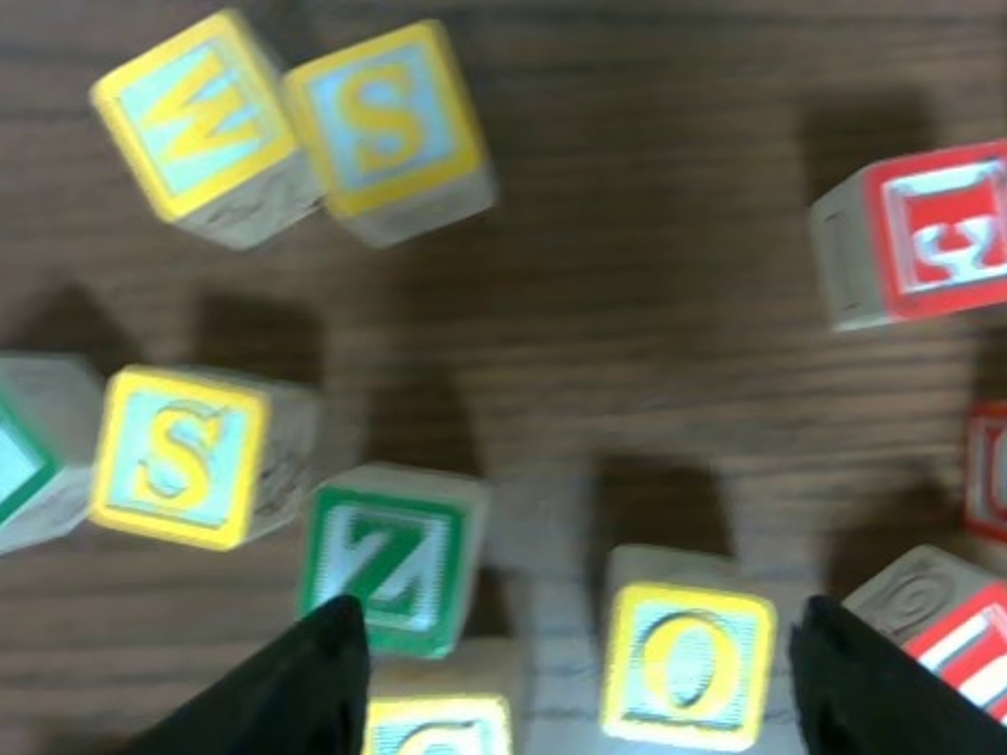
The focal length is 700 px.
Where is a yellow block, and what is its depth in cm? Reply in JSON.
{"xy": [691, 643], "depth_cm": 13.2}
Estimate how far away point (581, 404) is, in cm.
16.3
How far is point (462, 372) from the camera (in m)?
0.162
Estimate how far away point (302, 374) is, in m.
0.162
